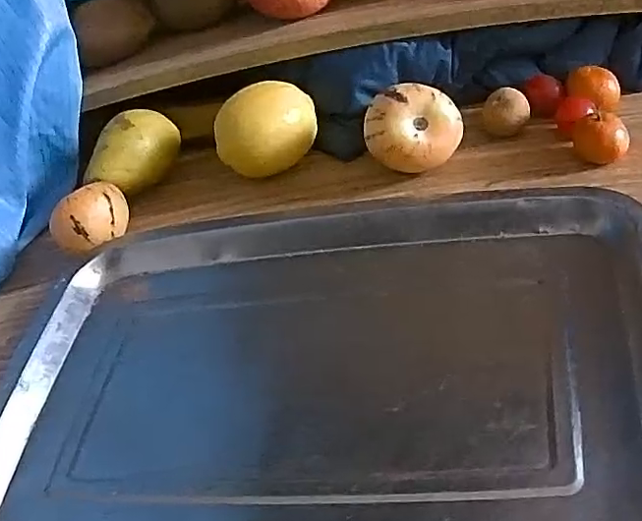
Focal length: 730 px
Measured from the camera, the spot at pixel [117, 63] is 19 inches away.
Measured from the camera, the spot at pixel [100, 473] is 11 inches away.
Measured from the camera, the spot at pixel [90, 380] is 13 inches away.
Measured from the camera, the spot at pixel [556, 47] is 17 inches away.
